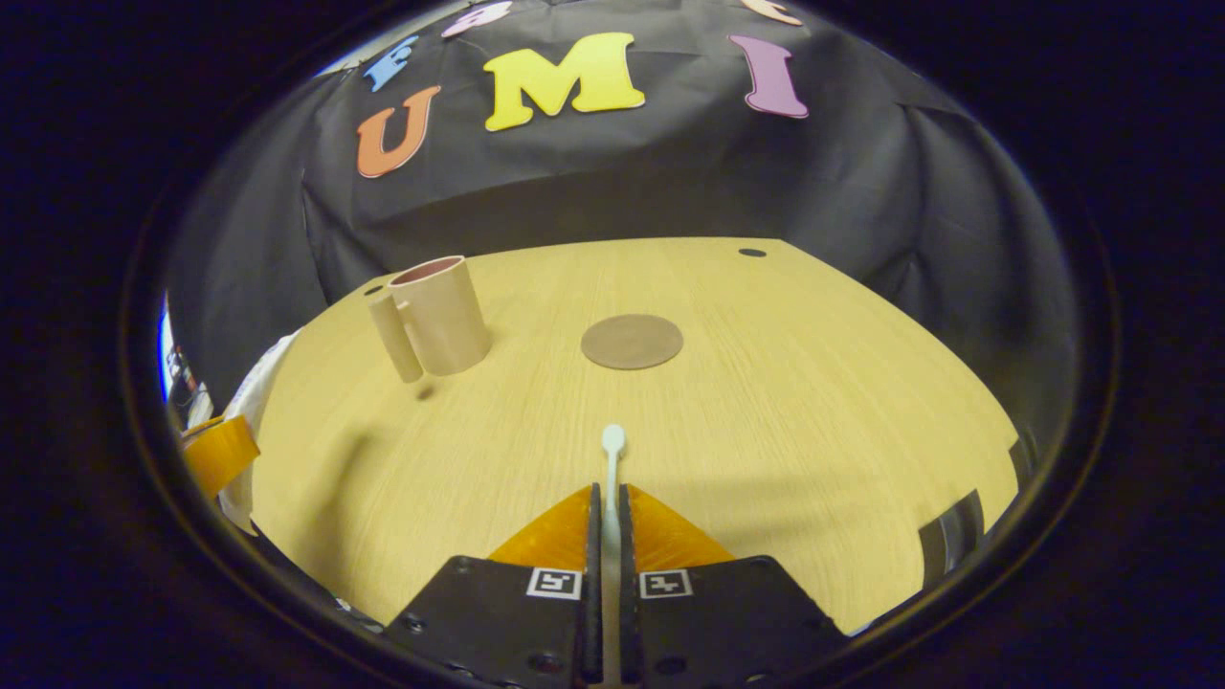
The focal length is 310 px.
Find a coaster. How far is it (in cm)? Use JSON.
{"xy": [632, 341], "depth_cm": 26.5}
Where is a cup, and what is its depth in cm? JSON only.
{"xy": [427, 317], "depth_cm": 20.5}
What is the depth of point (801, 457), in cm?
14.4
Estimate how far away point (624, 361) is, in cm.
24.1
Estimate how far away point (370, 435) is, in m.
0.171
